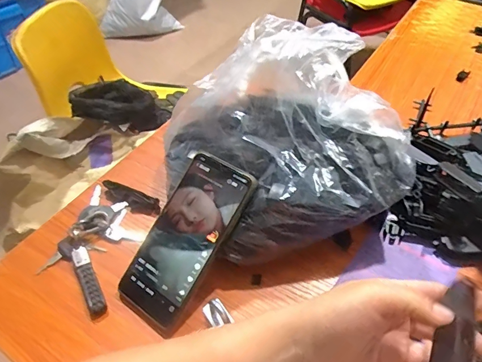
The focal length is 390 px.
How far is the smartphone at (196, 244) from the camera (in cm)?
39.4
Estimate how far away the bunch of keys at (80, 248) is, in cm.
43.8
